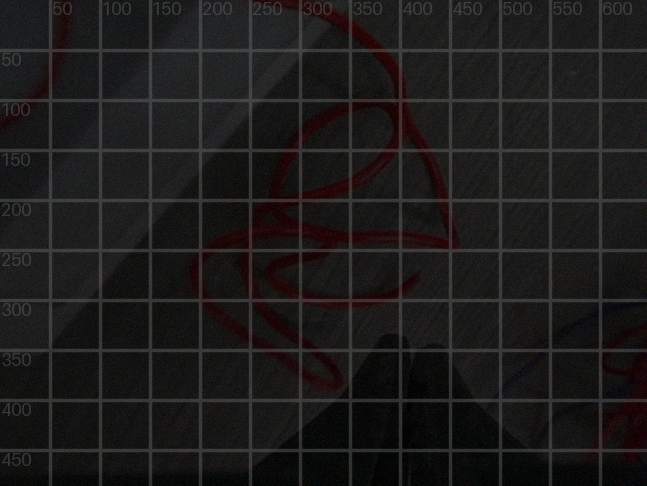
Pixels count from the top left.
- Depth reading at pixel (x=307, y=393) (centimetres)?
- Approximately 21.6 centimetres.
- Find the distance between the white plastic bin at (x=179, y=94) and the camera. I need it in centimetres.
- Approximately 15.1 centimetres.
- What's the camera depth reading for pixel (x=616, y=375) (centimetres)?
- Approximately 22.0 centimetres.
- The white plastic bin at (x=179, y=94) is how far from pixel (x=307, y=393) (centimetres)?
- Approximately 10.0 centimetres.
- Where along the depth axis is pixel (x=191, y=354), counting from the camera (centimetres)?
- Approximately 21.3 centimetres.
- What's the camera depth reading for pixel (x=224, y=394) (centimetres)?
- Approximately 21.8 centimetres.
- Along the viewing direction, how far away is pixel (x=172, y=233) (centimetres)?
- Approximately 20.3 centimetres.
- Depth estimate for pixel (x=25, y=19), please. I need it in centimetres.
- Approximately 18.3 centimetres.
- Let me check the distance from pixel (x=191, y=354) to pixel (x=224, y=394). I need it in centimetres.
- Approximately 1.5 centimetres.
